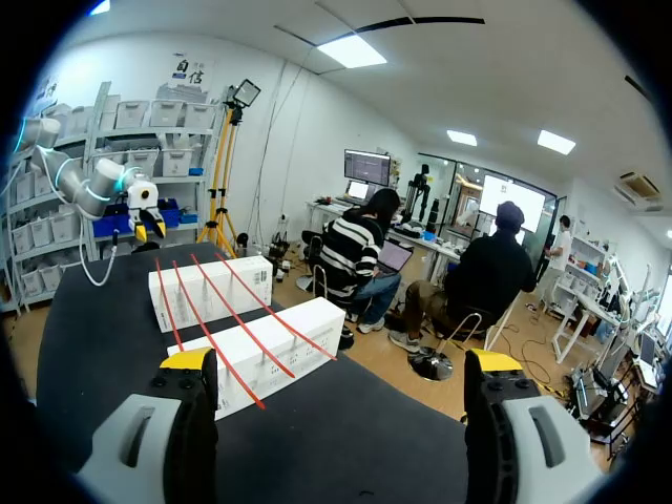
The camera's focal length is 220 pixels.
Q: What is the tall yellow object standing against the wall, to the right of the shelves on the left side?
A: It is a yellow tripod stand with a light-like panel on top.
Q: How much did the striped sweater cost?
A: Can't tell from the photo.
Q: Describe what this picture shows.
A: A wide-angle view of a busy workroom shows gripper fingers over a dark table with white boxes and thin red sticks on it, while people sit and stand in the background near desks and shelves.
Q: Guess how far the blocks at pixel (247, 376) is from the lens. In cm, please. Digits only.
A: 23
Q: Which is nearer in depth, the point at (404, 317) or the point at (467, 139)?
A: point at (404, 317)
